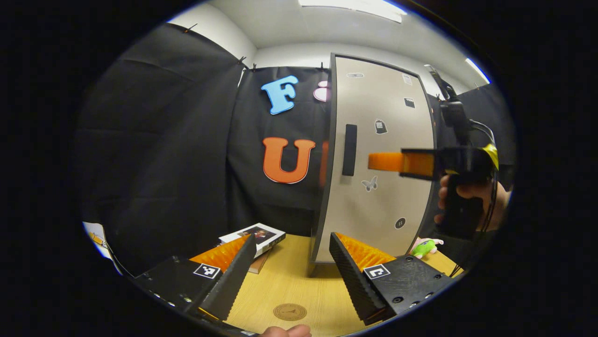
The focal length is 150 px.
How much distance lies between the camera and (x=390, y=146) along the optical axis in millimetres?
345

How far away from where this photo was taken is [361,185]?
1.157ft

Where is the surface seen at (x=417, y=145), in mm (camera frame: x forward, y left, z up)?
(337, -363, 85)

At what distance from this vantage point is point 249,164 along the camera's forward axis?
84.5 centimetres

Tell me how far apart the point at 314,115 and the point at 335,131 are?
536mm

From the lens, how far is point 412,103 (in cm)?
33.4

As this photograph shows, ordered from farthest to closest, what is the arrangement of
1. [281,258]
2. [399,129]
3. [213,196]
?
[213,196] → [281,258] → [399,129]

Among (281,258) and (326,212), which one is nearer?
(326,212)

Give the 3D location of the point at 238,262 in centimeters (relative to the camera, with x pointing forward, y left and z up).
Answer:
(8.7, 4.6, -8.0)

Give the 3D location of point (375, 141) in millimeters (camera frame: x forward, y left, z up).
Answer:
(349, -204, 86)

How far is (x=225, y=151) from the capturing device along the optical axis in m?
0.824

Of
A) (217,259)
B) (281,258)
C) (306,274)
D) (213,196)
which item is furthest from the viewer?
(213,196)

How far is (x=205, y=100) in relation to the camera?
609mm

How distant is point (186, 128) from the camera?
21.81 inches

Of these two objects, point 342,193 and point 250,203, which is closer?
point 342,193

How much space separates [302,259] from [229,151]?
0.776m

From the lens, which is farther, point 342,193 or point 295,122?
point 295,122

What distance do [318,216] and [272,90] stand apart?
890 millimetres

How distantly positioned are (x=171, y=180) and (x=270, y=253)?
0.601 meters

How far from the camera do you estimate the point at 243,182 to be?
84.3 cm

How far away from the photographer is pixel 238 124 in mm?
839

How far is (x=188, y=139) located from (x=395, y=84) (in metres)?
0.913

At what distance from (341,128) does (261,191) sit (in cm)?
63.4
